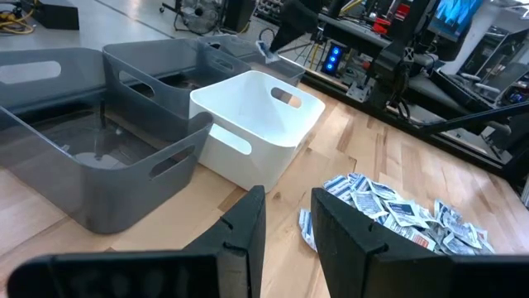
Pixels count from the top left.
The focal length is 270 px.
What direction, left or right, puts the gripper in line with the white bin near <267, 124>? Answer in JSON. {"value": "left"}
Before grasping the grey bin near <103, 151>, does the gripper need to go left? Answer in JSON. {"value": true}
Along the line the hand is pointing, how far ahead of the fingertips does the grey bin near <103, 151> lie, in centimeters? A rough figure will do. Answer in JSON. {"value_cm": 21}
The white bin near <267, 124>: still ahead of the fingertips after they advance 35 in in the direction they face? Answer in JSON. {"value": false}
